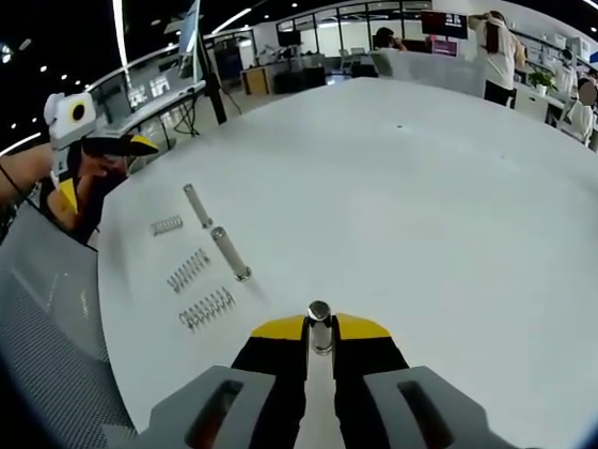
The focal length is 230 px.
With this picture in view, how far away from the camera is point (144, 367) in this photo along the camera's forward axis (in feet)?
0.458

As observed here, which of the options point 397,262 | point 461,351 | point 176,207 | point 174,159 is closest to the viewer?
point 461,351

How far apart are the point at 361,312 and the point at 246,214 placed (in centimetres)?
17.7

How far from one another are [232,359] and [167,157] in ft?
1.827

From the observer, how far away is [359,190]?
26.4cm

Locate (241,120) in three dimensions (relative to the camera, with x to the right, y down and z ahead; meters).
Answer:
(-0.172, -0.305, 0.605)

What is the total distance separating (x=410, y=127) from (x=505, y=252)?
328 millimetres

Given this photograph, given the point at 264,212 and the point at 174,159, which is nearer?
the point at 264,212

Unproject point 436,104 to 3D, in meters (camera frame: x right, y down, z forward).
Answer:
(0.408, -0.361, 0.519)

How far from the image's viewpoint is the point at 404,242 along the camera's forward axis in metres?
0.197

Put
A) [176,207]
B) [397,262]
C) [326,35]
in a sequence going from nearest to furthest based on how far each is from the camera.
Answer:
1. [397,262]
2. [176,207]
3. [326,35]

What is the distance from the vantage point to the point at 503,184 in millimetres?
225

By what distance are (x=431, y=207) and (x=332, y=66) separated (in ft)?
17.839

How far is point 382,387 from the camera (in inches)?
1.90

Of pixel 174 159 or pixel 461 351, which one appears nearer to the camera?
pixel 461 351

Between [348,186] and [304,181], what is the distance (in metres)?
0.060

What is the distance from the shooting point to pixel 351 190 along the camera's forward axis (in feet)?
0.875

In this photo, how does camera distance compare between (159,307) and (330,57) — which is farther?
(330,57)

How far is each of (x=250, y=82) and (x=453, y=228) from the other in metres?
5.371

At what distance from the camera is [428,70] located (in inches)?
27.89

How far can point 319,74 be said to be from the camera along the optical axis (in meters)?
4.349

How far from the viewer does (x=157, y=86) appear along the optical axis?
12.172 ft

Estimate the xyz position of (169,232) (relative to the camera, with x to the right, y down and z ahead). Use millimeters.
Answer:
(-177, 12, 273)
